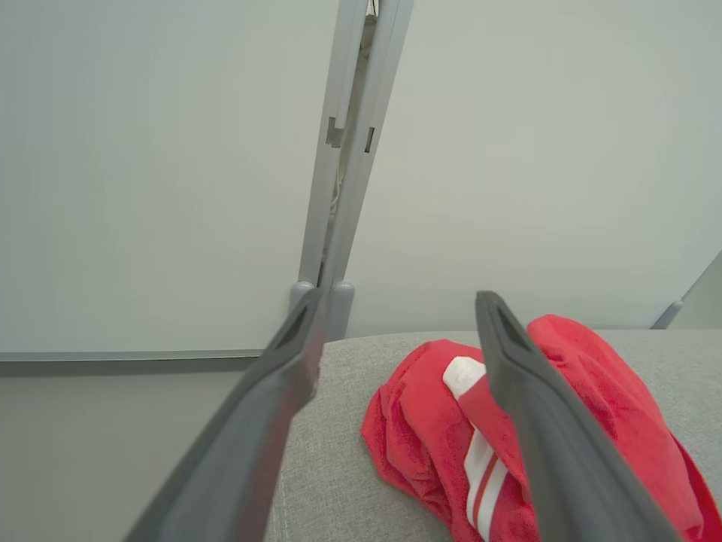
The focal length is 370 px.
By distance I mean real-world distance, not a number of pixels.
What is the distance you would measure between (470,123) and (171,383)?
2.276 feet

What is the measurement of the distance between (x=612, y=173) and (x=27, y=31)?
844mm

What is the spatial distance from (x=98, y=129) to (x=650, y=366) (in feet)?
2.405

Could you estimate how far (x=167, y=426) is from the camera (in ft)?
2.050

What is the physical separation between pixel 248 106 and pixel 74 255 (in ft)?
1.069

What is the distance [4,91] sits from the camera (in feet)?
1.404

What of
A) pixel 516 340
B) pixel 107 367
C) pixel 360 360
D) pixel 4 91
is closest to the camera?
pixel 516 340

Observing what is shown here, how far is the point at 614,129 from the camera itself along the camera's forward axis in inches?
22.99

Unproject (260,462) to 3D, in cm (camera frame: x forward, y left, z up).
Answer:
(6.5, 1.8, -3.5)

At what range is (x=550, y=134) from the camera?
0.576m

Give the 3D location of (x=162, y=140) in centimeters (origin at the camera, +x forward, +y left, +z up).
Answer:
(48.9, 24.9, 16.4)

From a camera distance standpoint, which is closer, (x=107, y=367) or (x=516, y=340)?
(x=516, y=340)

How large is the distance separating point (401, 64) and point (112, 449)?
71.4 cm

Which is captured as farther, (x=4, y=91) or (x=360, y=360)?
(x=4, y=91)

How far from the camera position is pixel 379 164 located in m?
0.561

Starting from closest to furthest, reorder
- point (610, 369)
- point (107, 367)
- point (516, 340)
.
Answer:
point (516, 340) → point (610, 369) → point (107, 367)

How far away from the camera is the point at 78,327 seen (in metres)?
0.598

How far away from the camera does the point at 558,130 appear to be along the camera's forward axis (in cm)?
57.3

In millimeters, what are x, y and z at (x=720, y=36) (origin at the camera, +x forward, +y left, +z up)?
(517, -557, 369)

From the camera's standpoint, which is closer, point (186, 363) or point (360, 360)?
point (360, 360)

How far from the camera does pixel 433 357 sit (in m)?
0.263

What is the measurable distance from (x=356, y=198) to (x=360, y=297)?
0.193m

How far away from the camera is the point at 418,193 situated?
1.955ft
